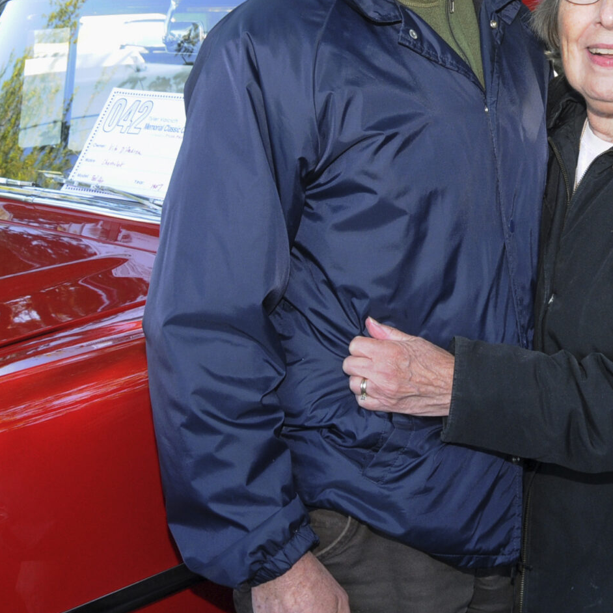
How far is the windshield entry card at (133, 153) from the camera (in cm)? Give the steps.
Edge pixels: (139, 89), (119, 194)
Actual size ≈ 24.2 cm
Size in pixels = √((139 - 119)² + (194 - 89)²) = 107 px
Focal length ≈ 1270 px
Distance = focal length × actual size / size in pixels = 1270 × 24.2 / 107 = 287.2 cm
